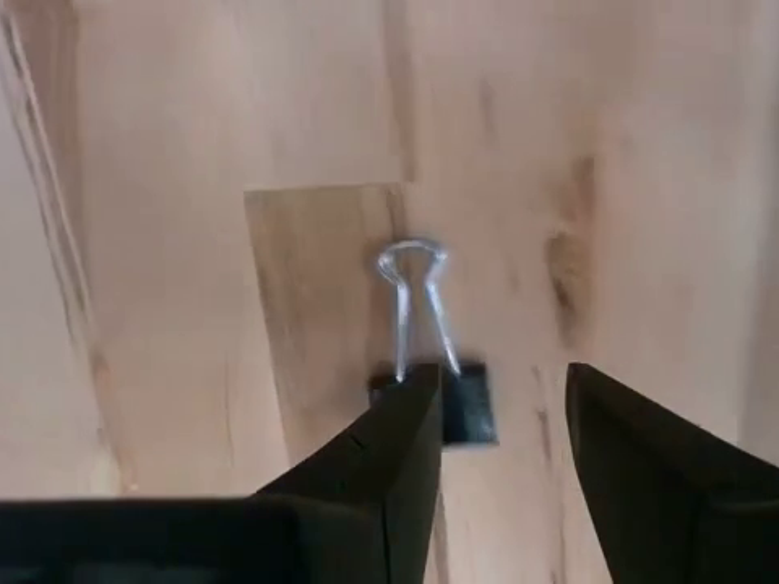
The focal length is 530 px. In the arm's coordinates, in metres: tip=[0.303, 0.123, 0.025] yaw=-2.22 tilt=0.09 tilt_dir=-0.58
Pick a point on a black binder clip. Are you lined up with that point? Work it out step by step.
Black binder clip: at (463, 375)
Where the gripper would land: (502, 332)
Offset right in the image ≈ -0.010 m
Offset up in the image ≈ -0.012 m
Image right, in the arm's axes = (cos(yaw), sin(yaw)) = (cos(-2.22), sin(-2.22)) = (-0.605, -0.797)
Image up, in the arm's axes = (-sin(yaw), cos(yaw)) = (0.797, -0.605)
Move = offset right · image right + offset up · image up = -0.010 · (-0.605, -0.797) + (-0.012) · (0.797, -0.605) = (-0.004, 0.015) m
New position = tip + move = (0.303, 0.123) + (-0.004, 0.015) = (0.299, 0.138) m
Distance to move = √((-0.004)² + 0.015²) = 0.016 m
Lined up (within 0.02 m)? 0.016 < 0.02, so yes
